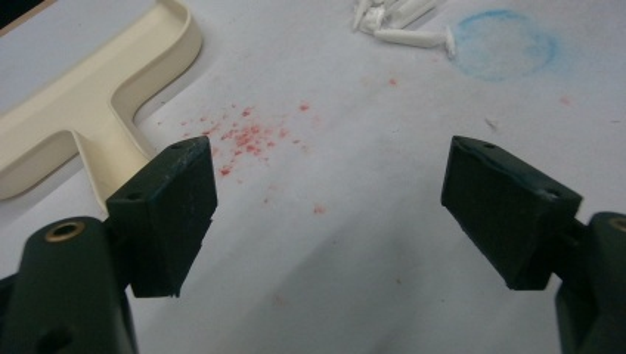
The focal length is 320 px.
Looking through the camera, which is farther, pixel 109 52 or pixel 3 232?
pixel 109 52

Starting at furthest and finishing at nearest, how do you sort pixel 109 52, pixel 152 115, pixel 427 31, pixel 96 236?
pixel 109 52, pixel 152 115, pixel 427 31, pixel 96 236

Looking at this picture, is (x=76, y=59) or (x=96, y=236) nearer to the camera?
(x=96, y=236)

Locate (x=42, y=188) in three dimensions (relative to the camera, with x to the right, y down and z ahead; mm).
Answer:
(-157, 6, 184)

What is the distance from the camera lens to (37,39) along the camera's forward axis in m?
0.292

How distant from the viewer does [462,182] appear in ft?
0.300

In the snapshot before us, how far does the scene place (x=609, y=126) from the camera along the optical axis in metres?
0.121

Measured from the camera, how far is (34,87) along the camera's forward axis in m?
0.247

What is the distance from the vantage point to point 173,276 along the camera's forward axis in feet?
0.252

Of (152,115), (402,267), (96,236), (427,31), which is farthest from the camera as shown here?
(152,115)

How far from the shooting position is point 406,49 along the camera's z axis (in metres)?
0.167

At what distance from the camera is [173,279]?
7.7 centimetres

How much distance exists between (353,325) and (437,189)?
6.0 cm

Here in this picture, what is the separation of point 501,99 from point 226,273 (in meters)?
0.137

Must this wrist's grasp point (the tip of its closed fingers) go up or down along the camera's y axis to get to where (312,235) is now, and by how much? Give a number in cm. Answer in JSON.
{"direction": "down", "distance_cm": 2.8}

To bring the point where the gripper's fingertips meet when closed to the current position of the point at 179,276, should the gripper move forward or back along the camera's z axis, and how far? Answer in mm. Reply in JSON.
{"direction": "back", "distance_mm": 28}

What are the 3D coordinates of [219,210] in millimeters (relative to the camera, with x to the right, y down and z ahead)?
(-43, 15, 146)

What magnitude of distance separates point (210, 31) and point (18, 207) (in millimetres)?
159

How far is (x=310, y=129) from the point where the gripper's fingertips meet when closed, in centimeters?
5.2

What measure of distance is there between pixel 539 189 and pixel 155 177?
0.088m

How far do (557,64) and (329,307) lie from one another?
14.2 cm

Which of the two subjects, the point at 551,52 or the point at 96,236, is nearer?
the point at 96,236

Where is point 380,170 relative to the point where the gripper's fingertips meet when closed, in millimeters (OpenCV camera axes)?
(24, 2, 28)

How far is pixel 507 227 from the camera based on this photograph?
0.252ft

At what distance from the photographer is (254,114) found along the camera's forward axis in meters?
0.171

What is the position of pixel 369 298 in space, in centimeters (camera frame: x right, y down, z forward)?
(2.0, 4.2, 11.1)

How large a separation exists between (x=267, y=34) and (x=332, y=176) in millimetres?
117
